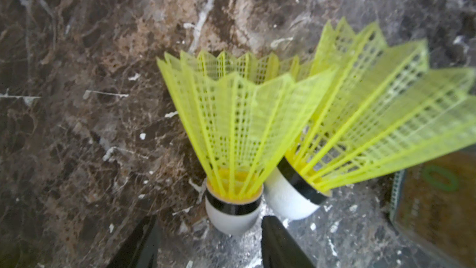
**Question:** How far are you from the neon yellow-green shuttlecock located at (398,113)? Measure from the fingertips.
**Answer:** 3.2 inches.

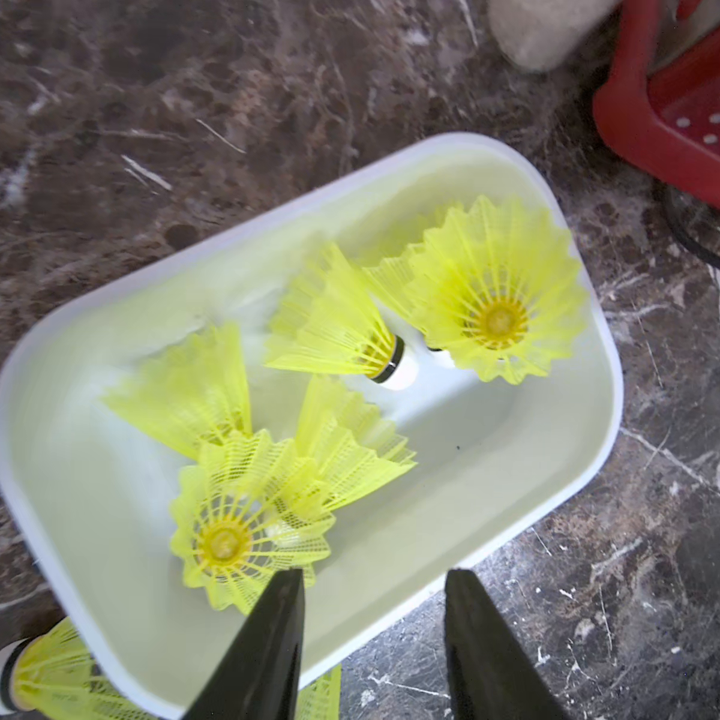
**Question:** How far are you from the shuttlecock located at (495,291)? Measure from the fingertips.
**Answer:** 5.0 inches.

